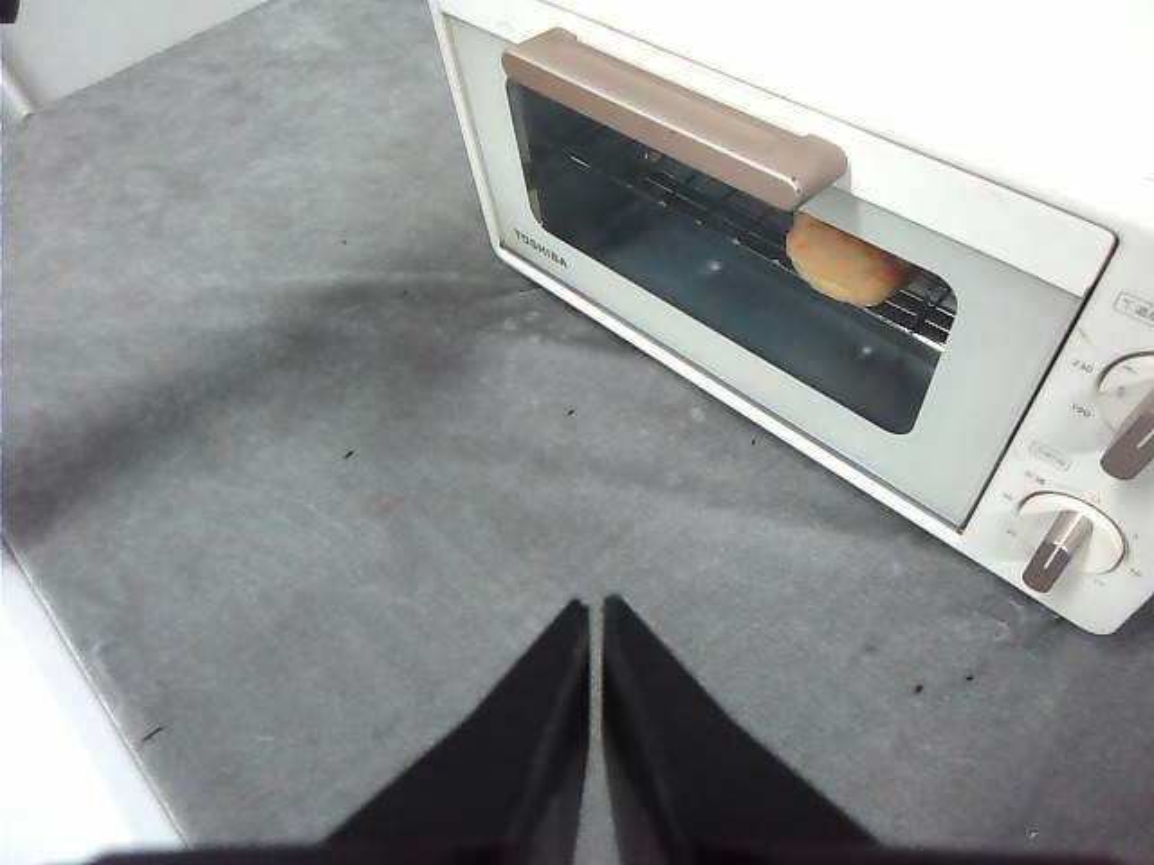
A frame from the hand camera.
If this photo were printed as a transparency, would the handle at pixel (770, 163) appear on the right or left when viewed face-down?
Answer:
left
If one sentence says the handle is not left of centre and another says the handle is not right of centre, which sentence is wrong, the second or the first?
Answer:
the second
